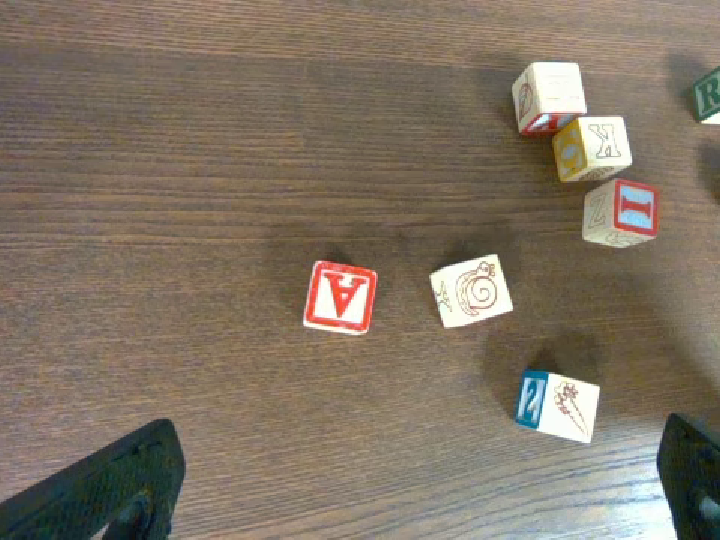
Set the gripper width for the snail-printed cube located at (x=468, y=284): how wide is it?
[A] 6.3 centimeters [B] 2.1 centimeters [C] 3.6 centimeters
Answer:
C
